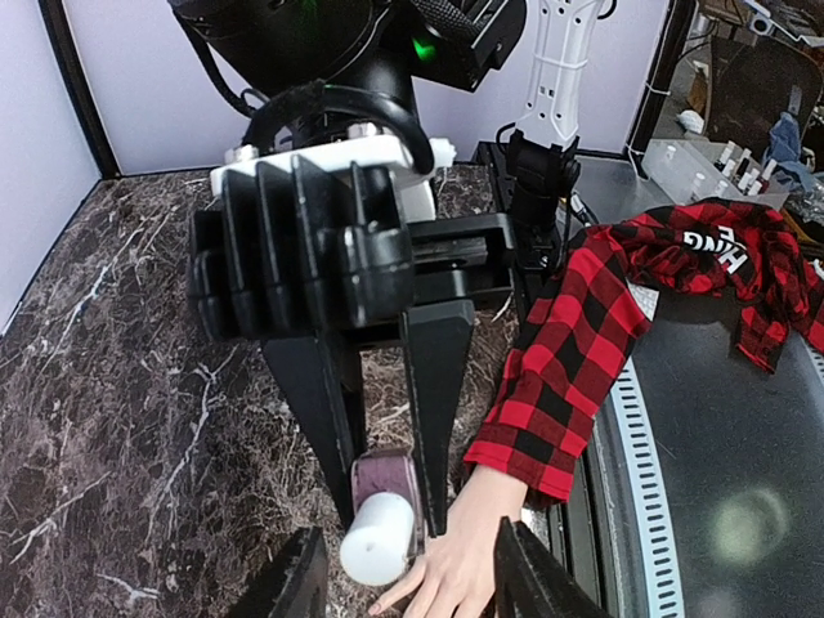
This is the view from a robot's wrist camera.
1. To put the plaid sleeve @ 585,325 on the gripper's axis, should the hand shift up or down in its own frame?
down
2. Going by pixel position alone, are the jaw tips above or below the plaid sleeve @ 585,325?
below
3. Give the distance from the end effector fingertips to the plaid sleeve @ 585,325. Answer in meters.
0.400
